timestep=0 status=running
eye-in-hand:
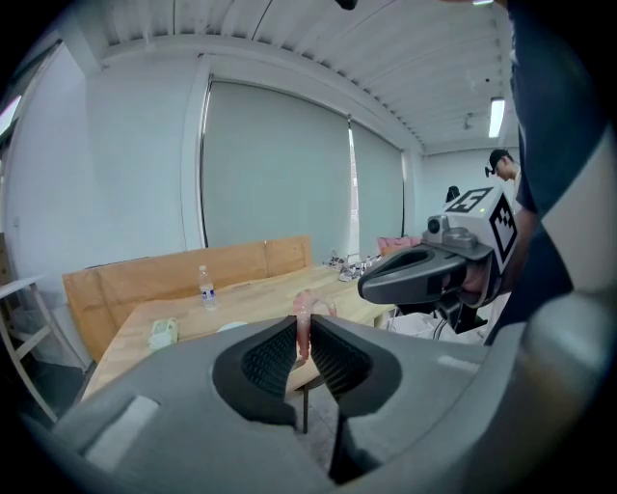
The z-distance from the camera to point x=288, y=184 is 1.4 metres.
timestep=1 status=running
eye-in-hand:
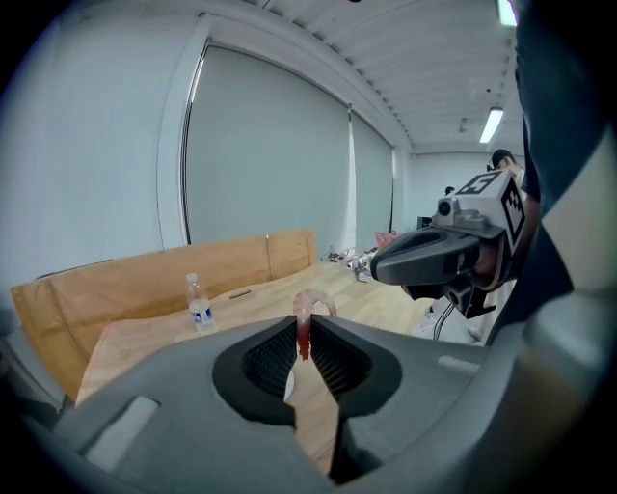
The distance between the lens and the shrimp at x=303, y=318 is 0.1 metres.
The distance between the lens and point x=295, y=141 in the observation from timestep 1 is 1.2 metres.
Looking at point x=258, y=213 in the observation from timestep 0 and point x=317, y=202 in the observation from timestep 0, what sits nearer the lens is point x=258, y=213 in the observation from timestep 0.
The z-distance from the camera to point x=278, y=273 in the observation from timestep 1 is 0.9 metres.
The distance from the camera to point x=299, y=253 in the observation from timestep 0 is 1.3 metres.
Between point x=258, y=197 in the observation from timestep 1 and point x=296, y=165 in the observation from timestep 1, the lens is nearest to point x=258, y=197 in the observation from timestep 1.
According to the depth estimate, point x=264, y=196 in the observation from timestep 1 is 1.1 metres from the camera.
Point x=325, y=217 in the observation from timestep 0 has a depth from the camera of 1.7 metres.
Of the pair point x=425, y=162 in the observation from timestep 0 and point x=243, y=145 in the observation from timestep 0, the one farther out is point x=425, y=162 in the observation from timestep 0.
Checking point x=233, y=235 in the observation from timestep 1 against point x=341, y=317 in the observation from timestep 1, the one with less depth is point x=341, y=317 in the observation from timestep 1.
